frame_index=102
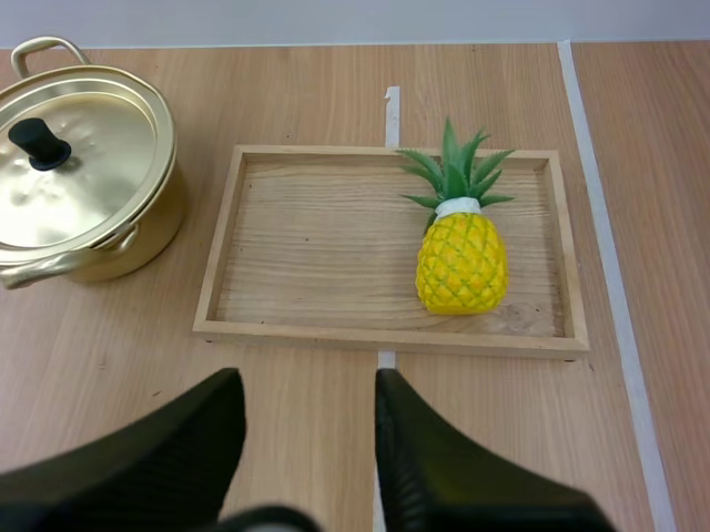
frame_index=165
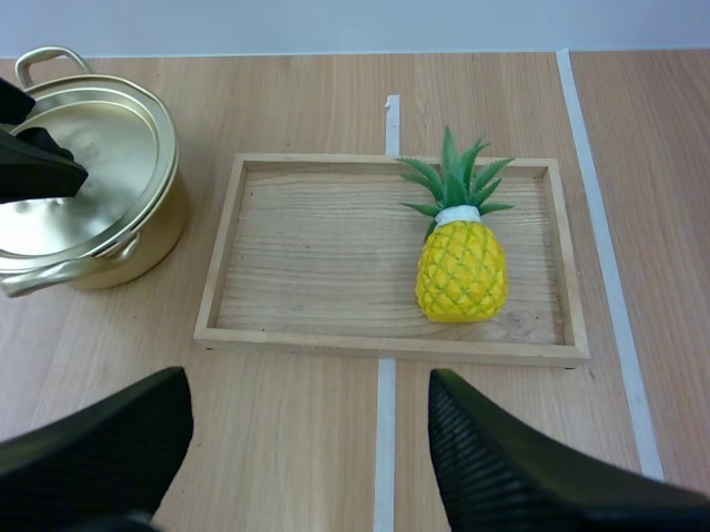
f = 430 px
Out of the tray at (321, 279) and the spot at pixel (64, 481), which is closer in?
spot at pixel (64, 481)
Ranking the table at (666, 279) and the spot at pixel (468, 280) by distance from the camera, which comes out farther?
table at (666, 279)
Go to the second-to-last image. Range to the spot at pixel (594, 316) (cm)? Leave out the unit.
30.1
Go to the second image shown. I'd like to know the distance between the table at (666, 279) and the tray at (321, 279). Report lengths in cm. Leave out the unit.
25.4
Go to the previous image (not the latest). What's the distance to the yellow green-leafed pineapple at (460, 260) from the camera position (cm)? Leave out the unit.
25.5
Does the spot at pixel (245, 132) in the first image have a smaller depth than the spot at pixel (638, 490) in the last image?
No
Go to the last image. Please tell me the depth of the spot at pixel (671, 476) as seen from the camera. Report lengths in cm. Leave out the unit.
26.0
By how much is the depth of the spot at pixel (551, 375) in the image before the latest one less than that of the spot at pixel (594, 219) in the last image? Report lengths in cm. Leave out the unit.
4.9
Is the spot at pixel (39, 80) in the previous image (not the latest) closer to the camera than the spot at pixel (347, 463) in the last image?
No
